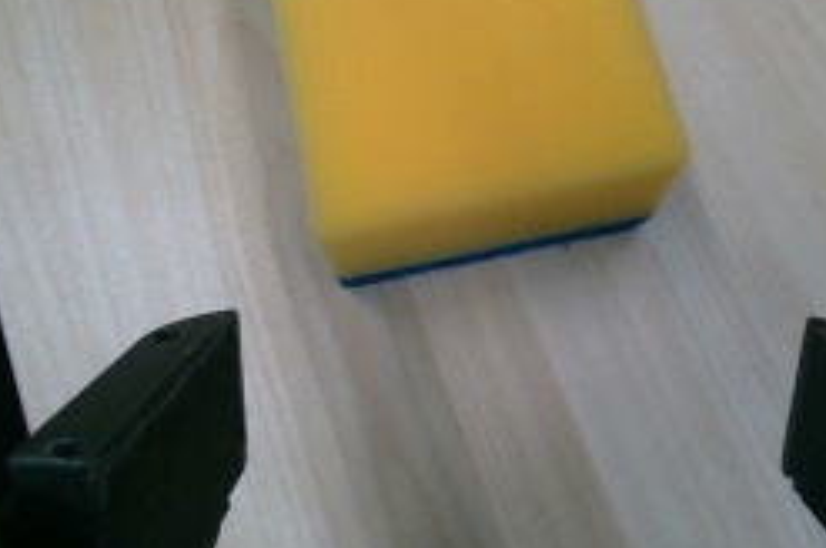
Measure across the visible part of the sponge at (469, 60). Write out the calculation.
Physical span ≈ 6.8 cm
Opposite edges: (291, 93), (646, 28)
Span in pixels = √((646 − 291)² + (93 − 28)²) = 361 px
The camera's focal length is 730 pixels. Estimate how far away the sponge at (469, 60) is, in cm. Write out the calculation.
Distance = focal length × physical span / span in pixels = 730 × 6.8 / 361 = 13.8 cm
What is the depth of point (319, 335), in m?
0.16
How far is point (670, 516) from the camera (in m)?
0.15
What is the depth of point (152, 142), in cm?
16.8
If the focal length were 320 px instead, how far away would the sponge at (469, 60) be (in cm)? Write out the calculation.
Distance = focal length × physical span / span in pixels = 320 × 6.8 / 361 = 6.0 cm
